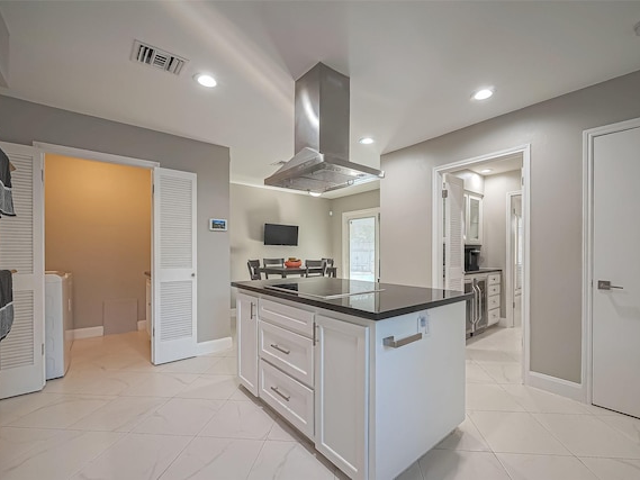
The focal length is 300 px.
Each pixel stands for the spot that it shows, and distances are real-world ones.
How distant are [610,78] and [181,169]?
3958 millimetres

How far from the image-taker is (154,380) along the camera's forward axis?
2.82m

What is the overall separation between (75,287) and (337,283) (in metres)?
3.87

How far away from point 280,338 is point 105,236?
12.4 ft

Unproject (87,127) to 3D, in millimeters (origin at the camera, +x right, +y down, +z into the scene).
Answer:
(-2165, -1051, 2932)

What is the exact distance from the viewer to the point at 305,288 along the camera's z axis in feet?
7.22

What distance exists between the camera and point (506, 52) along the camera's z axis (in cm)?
190

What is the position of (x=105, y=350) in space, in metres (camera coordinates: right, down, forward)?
(-2.53, 1.31, 3.70)

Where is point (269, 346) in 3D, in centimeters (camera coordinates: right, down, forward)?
(-35, 75, 213)

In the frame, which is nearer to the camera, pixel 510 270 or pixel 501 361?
pixel 501 361

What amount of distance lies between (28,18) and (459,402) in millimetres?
3324

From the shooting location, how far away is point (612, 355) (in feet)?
6.89

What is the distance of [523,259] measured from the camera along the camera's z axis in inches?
103

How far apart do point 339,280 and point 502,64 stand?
2057 mm

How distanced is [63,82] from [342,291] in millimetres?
2614

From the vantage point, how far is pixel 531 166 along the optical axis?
2.56 metres

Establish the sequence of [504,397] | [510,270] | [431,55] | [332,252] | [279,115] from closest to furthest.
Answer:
[431,55]
[504,397]
[279,115]
[510,270]
[332,252]

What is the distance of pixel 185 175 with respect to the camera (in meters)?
3.43

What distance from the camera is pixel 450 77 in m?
2.20

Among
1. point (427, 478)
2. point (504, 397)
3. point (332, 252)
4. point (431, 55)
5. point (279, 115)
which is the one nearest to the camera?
point (427, 478)

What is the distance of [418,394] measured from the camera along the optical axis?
5.11ft

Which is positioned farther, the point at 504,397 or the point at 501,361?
the point at 501,361

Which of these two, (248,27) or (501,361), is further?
(501,361)
